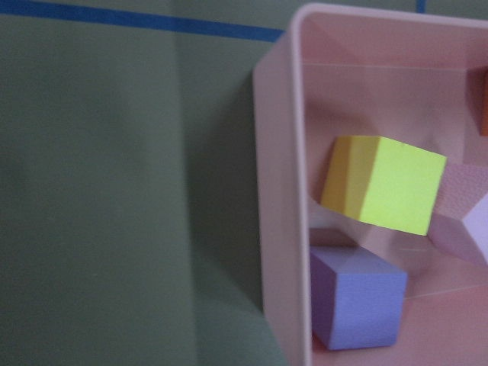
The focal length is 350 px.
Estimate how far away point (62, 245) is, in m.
0.263
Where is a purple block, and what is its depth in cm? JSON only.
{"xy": [358, 289], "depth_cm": 26.2}
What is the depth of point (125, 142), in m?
0.264
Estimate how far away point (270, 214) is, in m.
0.266
